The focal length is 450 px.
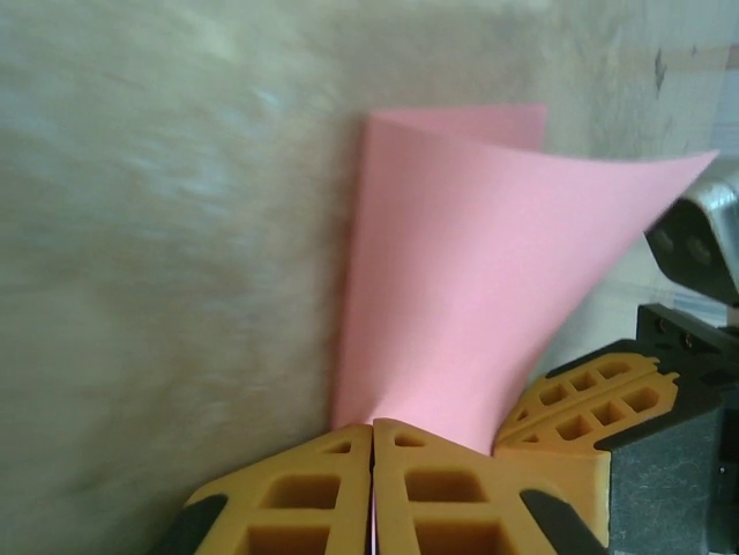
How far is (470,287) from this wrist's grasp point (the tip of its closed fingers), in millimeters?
44

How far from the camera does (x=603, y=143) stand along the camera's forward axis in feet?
0.627

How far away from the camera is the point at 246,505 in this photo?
0.061 meters

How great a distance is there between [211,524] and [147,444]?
0.014m

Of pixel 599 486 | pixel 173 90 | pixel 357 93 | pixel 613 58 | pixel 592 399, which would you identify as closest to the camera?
pixel 173 90

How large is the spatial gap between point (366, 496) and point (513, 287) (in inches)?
3.01

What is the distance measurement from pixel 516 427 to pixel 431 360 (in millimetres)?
72

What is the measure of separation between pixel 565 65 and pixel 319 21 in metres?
0.107

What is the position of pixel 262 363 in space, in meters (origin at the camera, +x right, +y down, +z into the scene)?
(-0.017, 0.014, 0.073)

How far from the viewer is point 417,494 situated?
2.86 inches

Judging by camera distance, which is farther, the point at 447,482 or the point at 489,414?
the point at 489,414

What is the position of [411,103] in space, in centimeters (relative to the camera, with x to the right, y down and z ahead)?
(0.9, -3.4, 8.8)

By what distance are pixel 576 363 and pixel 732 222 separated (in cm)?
7.4

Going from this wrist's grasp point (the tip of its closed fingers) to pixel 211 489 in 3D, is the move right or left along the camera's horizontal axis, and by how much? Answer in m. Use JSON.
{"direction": "left", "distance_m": 0.023}

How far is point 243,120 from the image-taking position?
0.062 m

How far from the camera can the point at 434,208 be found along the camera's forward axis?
0.302 feet

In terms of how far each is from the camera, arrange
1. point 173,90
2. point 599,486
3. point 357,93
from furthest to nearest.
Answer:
point 599,486, point 357,93, point 173,90

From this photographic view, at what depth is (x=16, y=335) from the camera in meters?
0.047

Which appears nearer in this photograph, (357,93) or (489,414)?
(357,93)

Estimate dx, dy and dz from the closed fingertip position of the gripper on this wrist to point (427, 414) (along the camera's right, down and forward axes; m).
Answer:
(0.016, 0.002, 0.023)

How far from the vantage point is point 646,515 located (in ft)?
0.455

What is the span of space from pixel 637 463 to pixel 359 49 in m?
0.139

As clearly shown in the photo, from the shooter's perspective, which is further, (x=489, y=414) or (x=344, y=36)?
(x=489, y=414)

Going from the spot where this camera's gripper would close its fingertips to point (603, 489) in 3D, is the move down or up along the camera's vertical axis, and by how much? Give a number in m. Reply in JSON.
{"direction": "down", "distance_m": 0.031}

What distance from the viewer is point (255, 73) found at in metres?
0.061

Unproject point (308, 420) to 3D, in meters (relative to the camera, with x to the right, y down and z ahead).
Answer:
(-0.010, 0.027, 0.084)

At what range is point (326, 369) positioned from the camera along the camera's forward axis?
0.085 m
